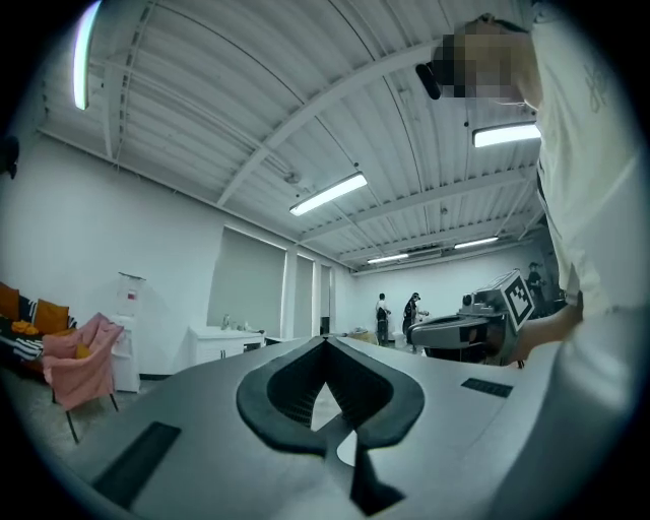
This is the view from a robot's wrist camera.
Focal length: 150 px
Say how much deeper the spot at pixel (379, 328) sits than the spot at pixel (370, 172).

2.51 meters.

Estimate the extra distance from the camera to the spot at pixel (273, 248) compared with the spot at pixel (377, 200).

0.90 meters.

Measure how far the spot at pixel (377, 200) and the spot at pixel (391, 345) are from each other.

4.17 meters.

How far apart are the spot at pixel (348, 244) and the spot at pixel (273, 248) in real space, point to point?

1.98 meters.

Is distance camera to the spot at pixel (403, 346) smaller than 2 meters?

No.

